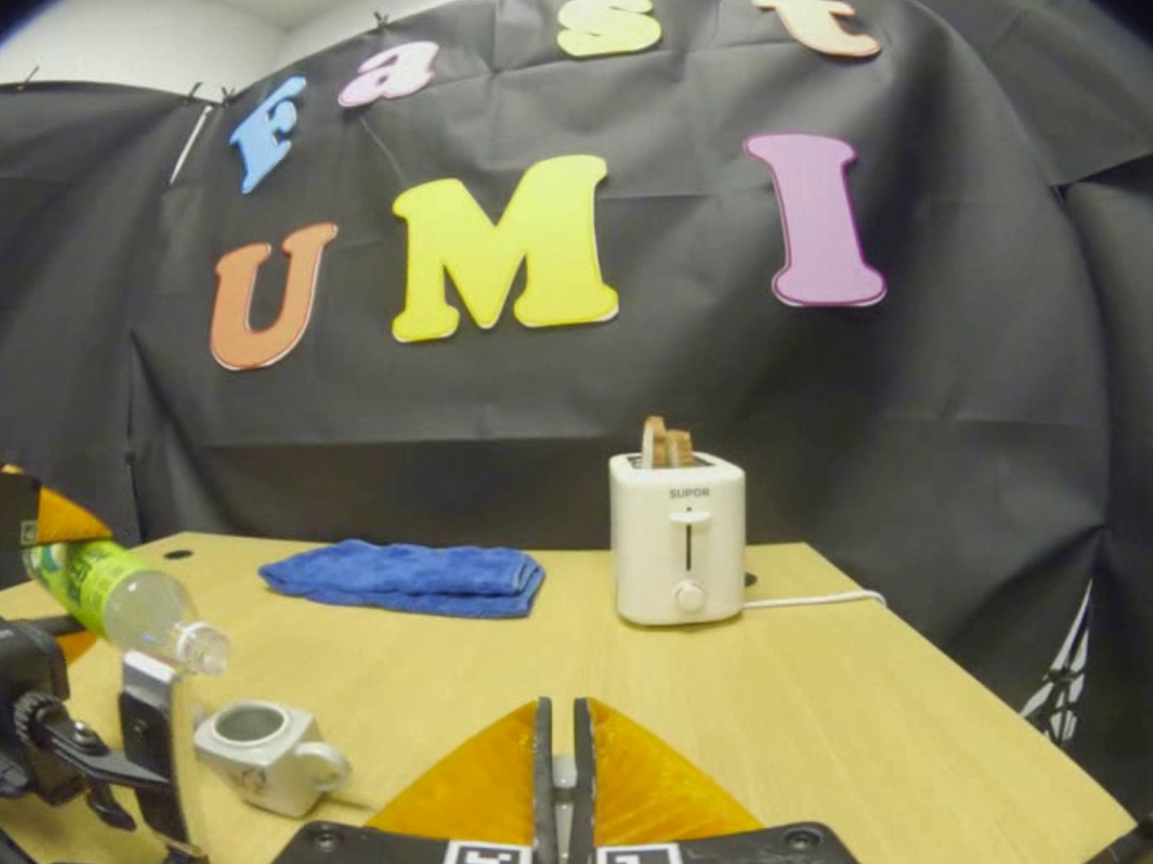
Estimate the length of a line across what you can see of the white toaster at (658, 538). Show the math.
True span ≈ 12.6 cm
Endpoints: (611, 538), (743, 538)
Span in pixels = 743 − 611 = 132 px
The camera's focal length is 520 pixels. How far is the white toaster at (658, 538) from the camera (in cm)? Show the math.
Distance = focal length × true span / span in pixels = 520 × 12.6 / 132 = 49.6 cm
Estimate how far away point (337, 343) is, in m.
0.791
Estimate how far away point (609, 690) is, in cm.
37.3
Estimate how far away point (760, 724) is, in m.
0.300
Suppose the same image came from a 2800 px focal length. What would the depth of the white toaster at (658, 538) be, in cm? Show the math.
Distance = focal length × true span / span in pixels = 2800 × 12.6 / 132 = 267.3 cm
